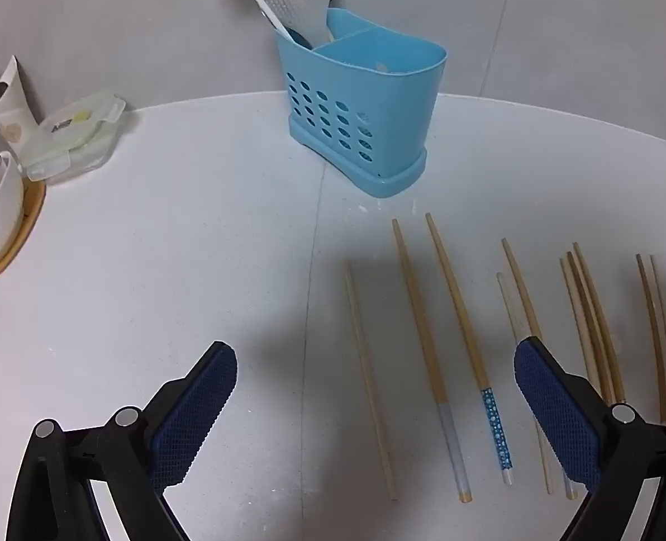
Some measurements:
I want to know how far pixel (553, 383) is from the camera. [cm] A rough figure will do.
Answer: 7cm.
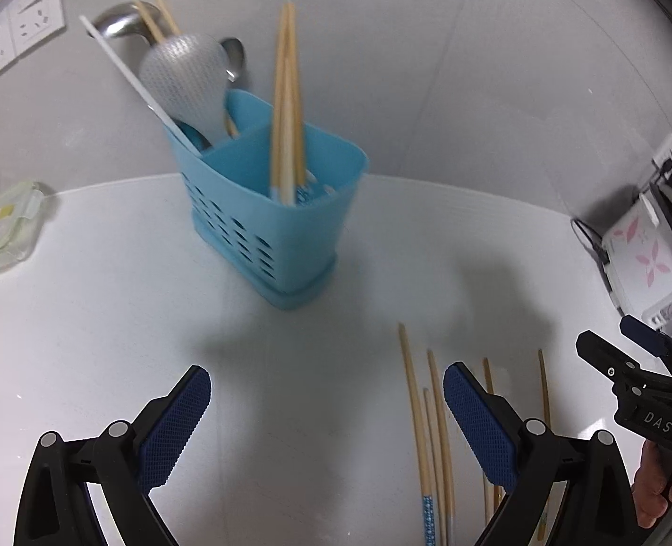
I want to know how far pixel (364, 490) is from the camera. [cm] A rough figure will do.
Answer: 19cm.
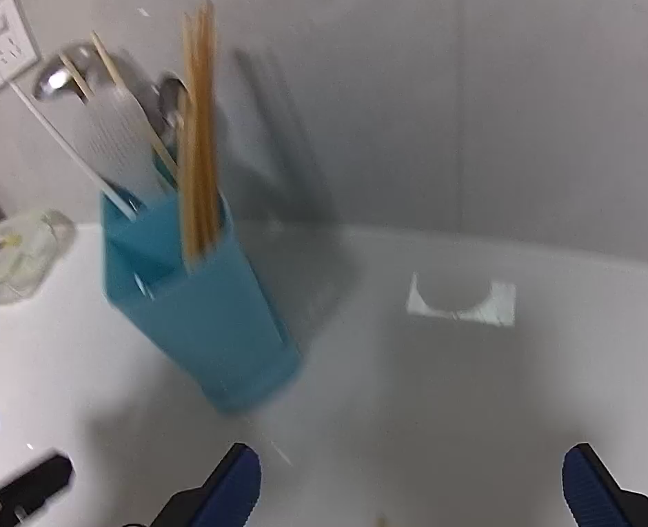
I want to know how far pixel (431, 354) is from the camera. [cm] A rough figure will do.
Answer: 28cm.
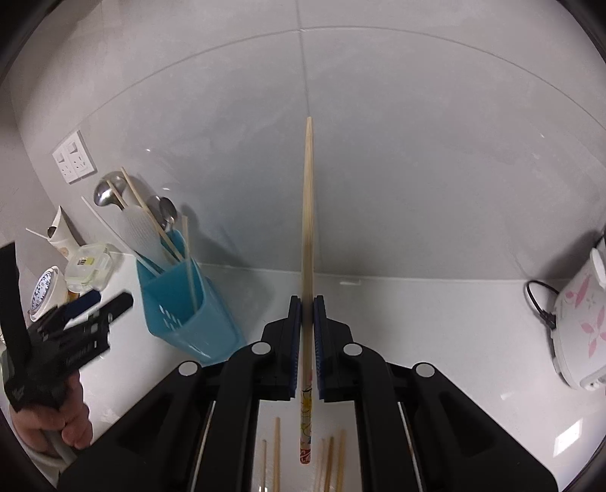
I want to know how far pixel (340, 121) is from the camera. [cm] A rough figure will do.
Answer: 20cm.
